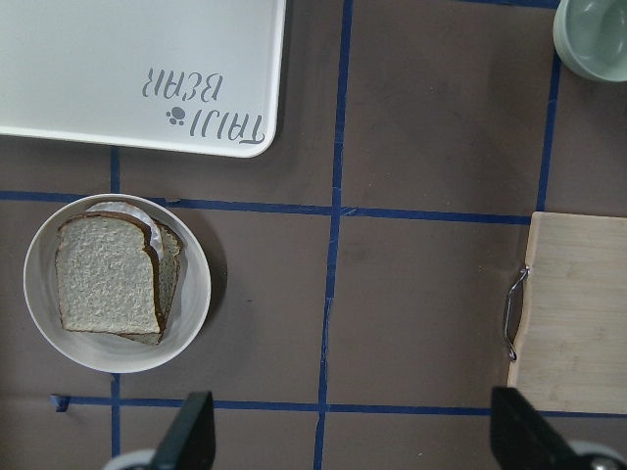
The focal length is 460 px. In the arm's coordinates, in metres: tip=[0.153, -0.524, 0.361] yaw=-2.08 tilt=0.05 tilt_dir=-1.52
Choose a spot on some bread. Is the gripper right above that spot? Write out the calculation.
Bread: at (108, 261)
Spot straight below the gripper: (313, 259)
Gap right in the image ≈ -0.210 m
Gap up in the image ≈ 0.011 m
Image right, in the arm's axes = (cos(yaw), sin(yaw)) = (cos(-2.08), sin(-2.08)) = (-0.487, -0.873)
Image up, in the arm's axes = (-sin(yaw), cos(yaw)) = (0.873, -0.487)
Move = gap right × image right + gap up × image up = -0.210 × (-0.487, -0.873) + 0.011 × (0.873, -0.487) = (0.112, 0.178) m
New position = tip + move = (0.153, -0.524) + (0.112, 0.178) = (0.265, -0.346) m
Distance to move = √(0.112² + 0.178²) = 0.210 m
Lined up (within 0.02 m)? 0.210 ≥ 0.02, so no
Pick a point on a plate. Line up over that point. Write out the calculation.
Plate: at (101, 352)
Spot straight below the gripper: (313, 259)
Gap right in the image ≈ -0.240 m
Gap up in the image ≈ -0.095 m
Image right, in the arm's axes = (cos(yaw), sin(yaw)) = (cos(-2.08), sin(-2.08)) = (-0.487, -0.873)
Image up, in the arm's axes = (-sin(yaw), cos(yaw)) = (0.873, -0.487)
Move = gap right × image right + gap up × image up = -0.240 × (-0.487, -0.873) + (-0.095) × (0.873, -0.487) = (0.034, 0.256) m
New position = tip + move = (0.153, -0.524) + (0.034, 0.256) = (0.187, -0.268) m
Distance to move = √(0.034² + 0.256²) = 0.258 m
Lined up before moving (within 0.02 m)? 0.258 ≥ 0.02, so no
